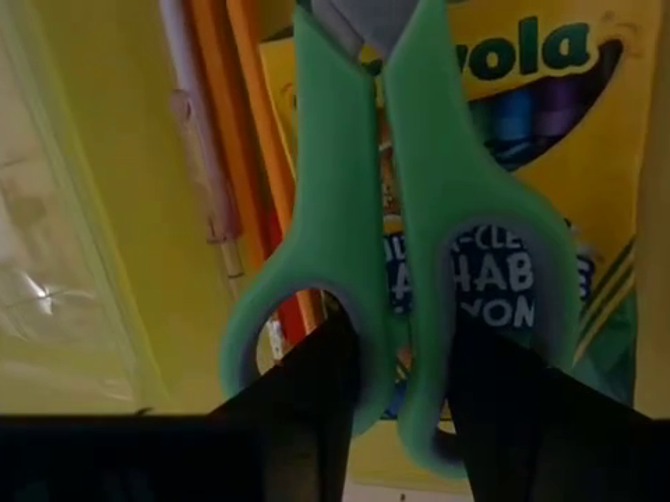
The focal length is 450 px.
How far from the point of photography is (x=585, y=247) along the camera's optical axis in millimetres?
90

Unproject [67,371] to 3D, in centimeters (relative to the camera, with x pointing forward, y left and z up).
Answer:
(18.2, 10.4, -4.7)

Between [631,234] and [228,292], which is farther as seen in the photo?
[228,292]

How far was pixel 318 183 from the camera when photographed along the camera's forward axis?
8.8 centimetres

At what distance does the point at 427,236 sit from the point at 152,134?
9.1cm

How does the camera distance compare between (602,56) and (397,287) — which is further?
(397,287)

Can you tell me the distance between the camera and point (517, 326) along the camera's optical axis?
9.6cm

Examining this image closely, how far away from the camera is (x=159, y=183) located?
0.14 metres

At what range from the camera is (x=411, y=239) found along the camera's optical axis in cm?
8.7

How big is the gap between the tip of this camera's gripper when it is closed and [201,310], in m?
0.07

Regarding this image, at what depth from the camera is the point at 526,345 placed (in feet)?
0.32

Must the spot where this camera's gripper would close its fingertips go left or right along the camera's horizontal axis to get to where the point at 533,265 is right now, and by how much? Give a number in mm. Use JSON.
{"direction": "right", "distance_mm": 22}

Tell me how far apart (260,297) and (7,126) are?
0.12m

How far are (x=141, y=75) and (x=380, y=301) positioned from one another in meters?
0.10

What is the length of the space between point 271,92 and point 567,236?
0.07 meters

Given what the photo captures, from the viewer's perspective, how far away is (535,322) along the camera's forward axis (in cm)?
9.3

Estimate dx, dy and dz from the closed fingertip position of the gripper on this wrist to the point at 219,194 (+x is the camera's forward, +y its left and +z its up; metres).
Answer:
(0.025, 0.051, 0.036)

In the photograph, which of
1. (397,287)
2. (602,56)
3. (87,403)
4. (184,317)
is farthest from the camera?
(87,403)

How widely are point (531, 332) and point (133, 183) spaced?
115mm

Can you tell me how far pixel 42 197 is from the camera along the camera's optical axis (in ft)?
0.53

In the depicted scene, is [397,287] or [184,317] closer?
[397,287]

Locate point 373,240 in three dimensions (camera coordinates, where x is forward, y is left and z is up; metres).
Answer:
(0.089, -0.008, 0.002)

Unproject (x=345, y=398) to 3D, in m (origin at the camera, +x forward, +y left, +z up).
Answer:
(0.082, -0.002, -0.027)

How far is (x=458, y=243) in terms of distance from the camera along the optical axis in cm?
9.2

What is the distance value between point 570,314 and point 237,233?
93 millimetres

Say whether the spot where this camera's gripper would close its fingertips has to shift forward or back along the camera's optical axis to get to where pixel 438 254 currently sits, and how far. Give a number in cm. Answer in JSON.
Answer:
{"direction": "back", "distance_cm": 2.1}

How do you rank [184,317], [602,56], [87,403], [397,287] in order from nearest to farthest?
[602,56], [397,287], [184,317], [87,403]
